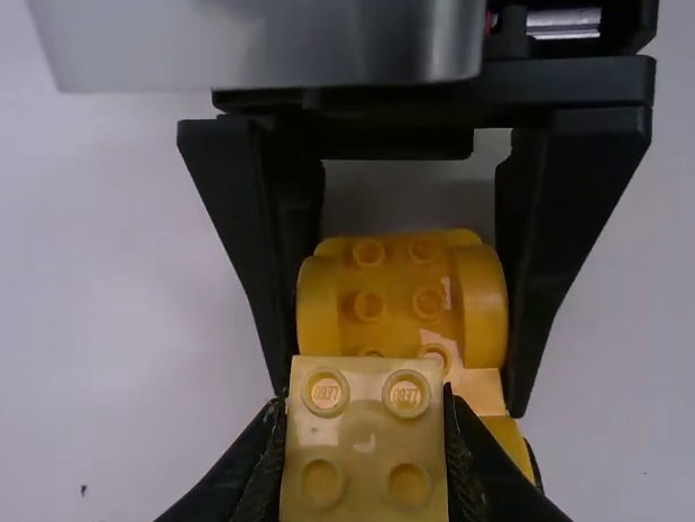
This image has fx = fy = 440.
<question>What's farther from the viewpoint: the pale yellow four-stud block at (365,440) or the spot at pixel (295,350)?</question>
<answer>The spot at pixel (295,350).</answer>
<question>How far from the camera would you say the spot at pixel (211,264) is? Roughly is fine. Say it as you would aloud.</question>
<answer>Sixteen centimetres.</answer>
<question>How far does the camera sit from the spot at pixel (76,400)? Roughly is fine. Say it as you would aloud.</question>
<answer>Fourteen centimetres.</answer>
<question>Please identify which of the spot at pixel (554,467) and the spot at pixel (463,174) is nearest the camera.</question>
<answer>The spot at pixel (554,467).</answer>
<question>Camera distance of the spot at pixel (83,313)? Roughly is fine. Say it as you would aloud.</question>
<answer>Sixteen centimetres.</answer>
